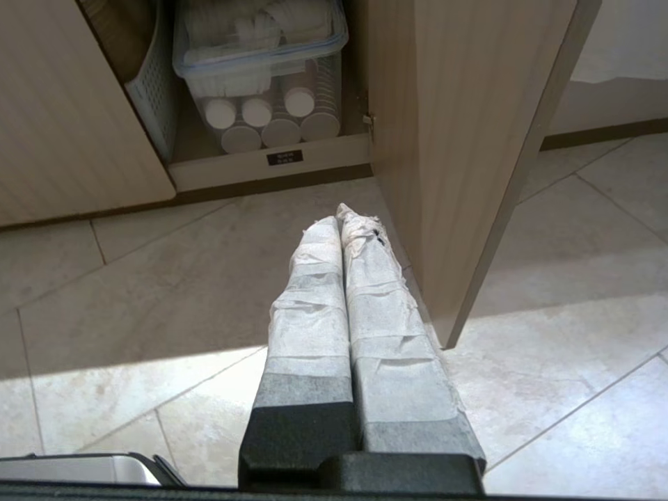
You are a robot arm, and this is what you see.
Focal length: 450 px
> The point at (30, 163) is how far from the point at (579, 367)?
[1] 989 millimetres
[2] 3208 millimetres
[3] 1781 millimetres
1
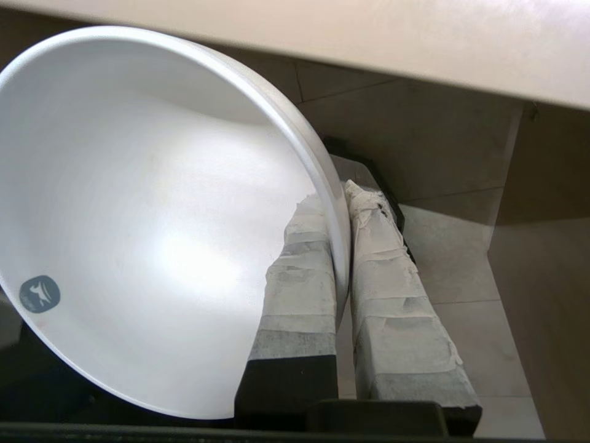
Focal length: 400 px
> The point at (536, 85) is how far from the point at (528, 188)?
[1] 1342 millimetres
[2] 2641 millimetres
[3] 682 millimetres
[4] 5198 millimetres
3
